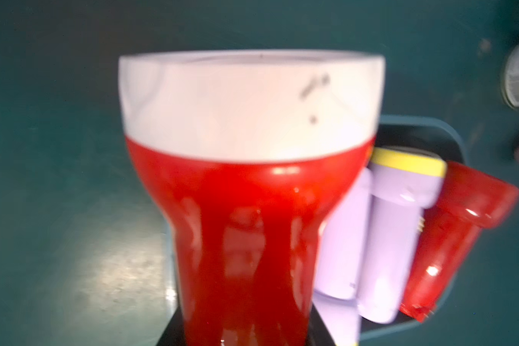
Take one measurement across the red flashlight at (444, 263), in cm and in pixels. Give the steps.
Physical size ~ 12.3 cm
Edge pixels: (418, 320), (486, 174)
Size in the image = sqrt((486 - 418)**2 + (320 - 174)**2) = 161 px
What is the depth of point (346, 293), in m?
0.180
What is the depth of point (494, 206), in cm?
17.6
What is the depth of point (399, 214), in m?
0.179
